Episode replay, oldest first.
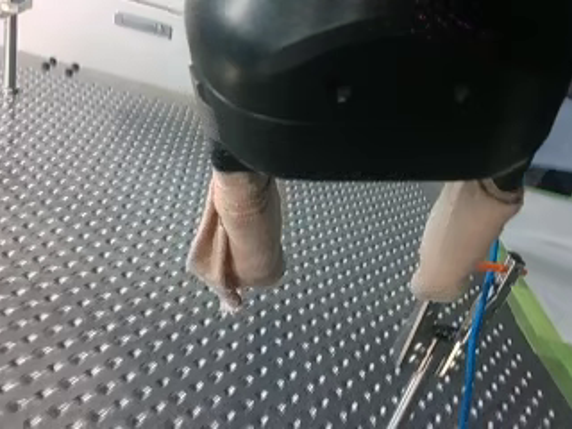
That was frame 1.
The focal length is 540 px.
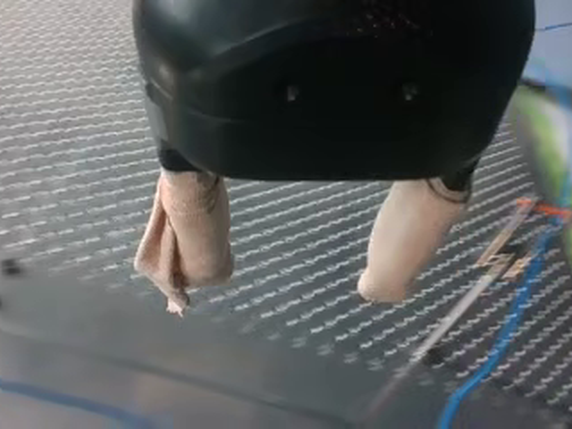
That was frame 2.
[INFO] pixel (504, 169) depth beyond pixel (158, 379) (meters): 0.353
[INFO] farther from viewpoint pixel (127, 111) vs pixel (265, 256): pixel (127, 111)
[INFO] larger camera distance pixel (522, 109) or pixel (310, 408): pixel (522, 109)
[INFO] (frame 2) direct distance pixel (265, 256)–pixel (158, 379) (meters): 0.144
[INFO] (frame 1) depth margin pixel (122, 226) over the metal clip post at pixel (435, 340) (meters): 0.240
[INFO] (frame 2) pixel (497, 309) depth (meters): 0.493
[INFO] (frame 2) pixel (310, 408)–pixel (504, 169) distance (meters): 0.461
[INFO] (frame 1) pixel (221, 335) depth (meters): 0.378
